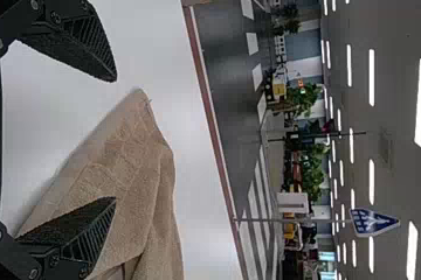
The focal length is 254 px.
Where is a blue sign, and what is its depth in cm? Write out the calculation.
Location: (372, 223)
Edges: (353, 223), (392, 216)
Apparent size = √((392 - 353)² + (223 - 216)²) = 40 px
Real size ≈ 47.5 cm
Depth = focal length · real size / apparent size = 254 · 47.5 / 40 = 301.6 cm
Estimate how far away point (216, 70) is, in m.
3.549
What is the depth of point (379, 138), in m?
5.572
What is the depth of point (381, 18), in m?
4.851
